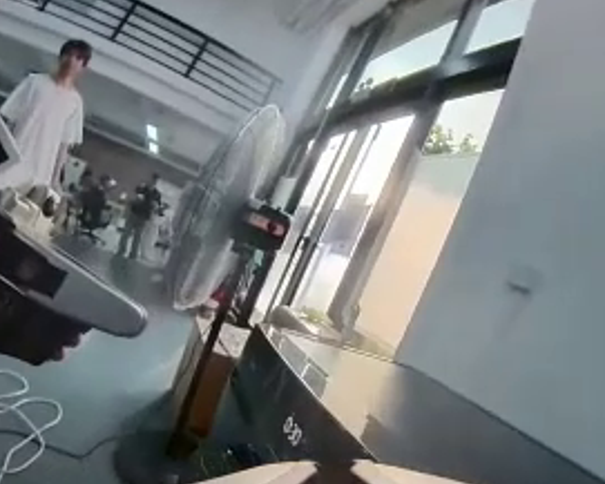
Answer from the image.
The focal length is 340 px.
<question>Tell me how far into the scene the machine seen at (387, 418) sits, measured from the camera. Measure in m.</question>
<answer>Roughly 0.37 m.</answer>
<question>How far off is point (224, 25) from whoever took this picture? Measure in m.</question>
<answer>Roughly 5.36 m.</answer>
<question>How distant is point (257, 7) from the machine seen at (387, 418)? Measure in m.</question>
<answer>Roughly 6.75 m.</answer>
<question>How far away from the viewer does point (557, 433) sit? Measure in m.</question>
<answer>Roughly 0.64 m.</answer>
